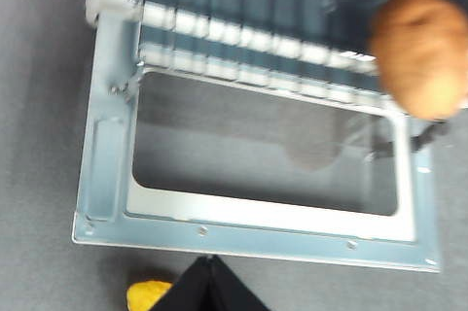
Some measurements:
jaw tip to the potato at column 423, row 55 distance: 23.7cm
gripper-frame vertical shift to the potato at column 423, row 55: up 4.7cm
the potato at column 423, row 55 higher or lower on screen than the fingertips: higher
